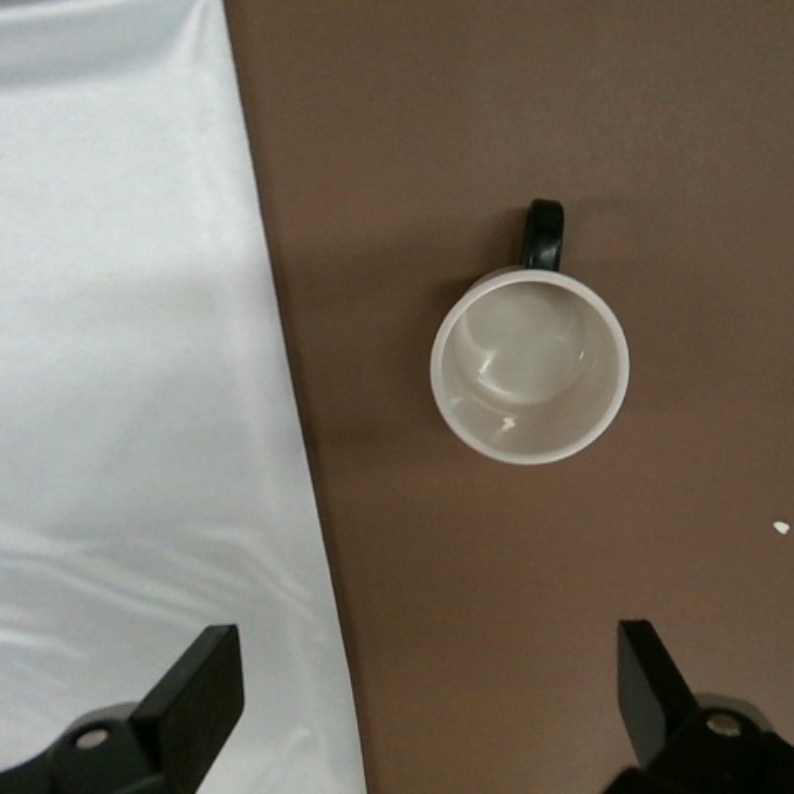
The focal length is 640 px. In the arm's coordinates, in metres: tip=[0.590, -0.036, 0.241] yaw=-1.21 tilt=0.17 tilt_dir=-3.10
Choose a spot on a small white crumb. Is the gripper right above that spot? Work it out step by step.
Small white crumb: at (781, 528)
Spot straight below the gripper: (471, 403)
Gap right in the image: about 0.202 m
Gap up in the image: about -0.097 m
Image right, in the arm's axes = (cos(yaw), sin(yaw)) = (cos(-1.21), sin(-1.21)) = (0.353, -0.936)
Image up, in the arm's axes = (-sin(yaw), cos(yaw)) = (0.936, 0.353)
Move = gap right * image right + gap up * image up = 0.202 * (0.353, -0.936) + (-0.097) * (0.936, 0.353) = (-0.019, -0.223) m
Goal = tip + move = (0.590, -0.036) + (-0.019, -0.223) = (0.571, -0.259) m
Length of the move = sqrt((-0.019)^2 + (-0.223)^2) = 0.224 m
Lined up (within 0.02 m)? 0.224 >= 0.02, so no
